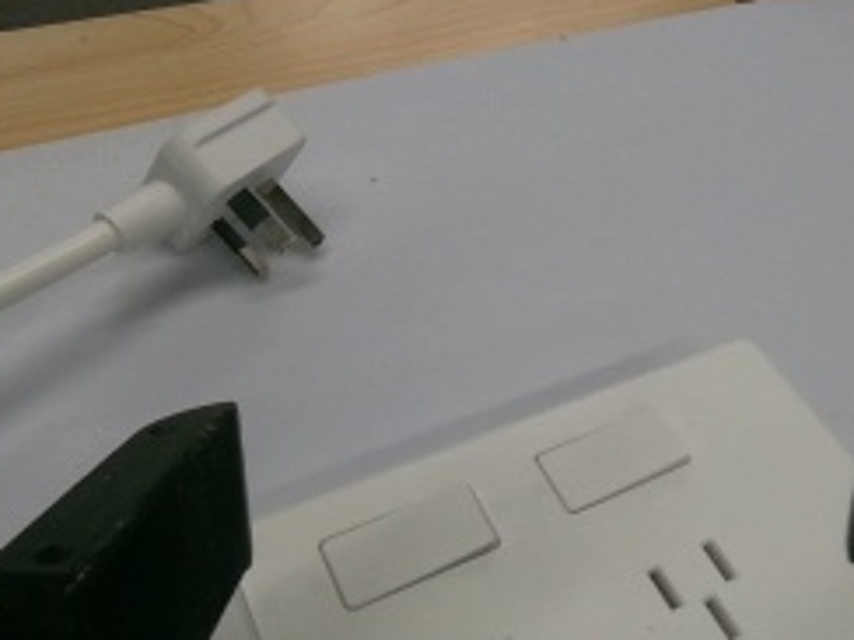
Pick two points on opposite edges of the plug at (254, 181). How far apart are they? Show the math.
True span ≈ 4.1 cm
Edge pixels: (178, 250), (301, 140)
Apparent span = √((301 - 178)² + (250 - 140)²) = 165 px
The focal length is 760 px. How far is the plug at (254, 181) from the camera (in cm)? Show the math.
Depth = focal length × true span / apparent span = 760 × 4.1 / 165 = 18.9 cm
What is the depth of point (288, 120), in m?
0.19
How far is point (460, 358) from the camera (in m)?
0.19
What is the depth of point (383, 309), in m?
0.20
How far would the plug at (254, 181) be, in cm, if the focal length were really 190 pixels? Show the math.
Depth = focal length × true span / apparent span = 190 × 4.1 / 165 = 4.7 cm
